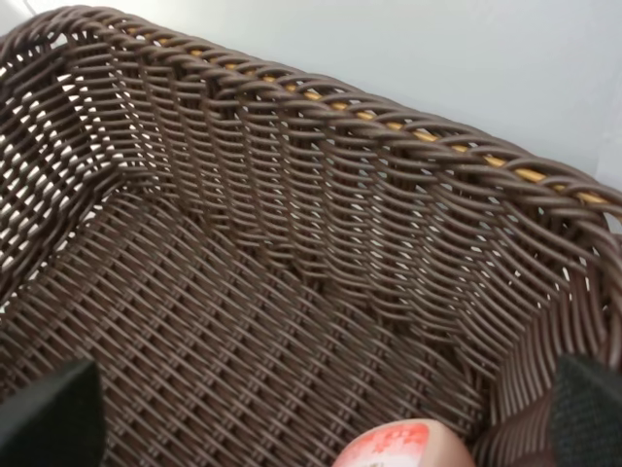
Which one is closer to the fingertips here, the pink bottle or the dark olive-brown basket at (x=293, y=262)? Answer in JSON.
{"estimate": "pink bottle"}
